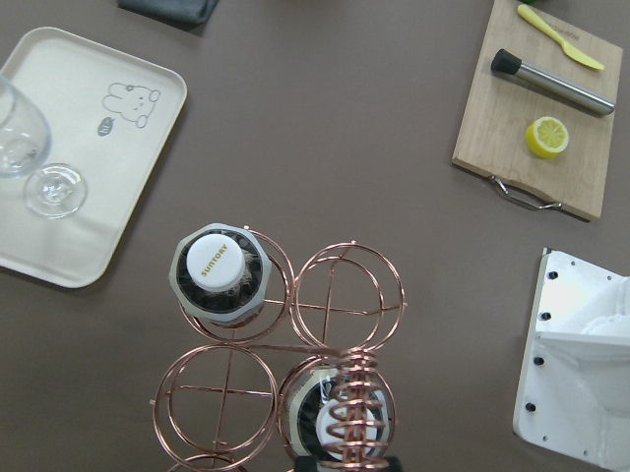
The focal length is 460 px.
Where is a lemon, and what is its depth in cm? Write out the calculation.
Location: (545, 135)
Edges: (530, 151), (563, 123)
Size in pixels = √((563 − 530)² + (151 − 123)²) = 43 px
Real size ≈ 6.6 cm
Distance from the camera = focal length × real size / size in pixels = 460 × 6.6 / 43 = 70.6 cm
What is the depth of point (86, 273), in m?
0.533
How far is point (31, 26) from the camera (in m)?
0.606
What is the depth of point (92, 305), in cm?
52.8
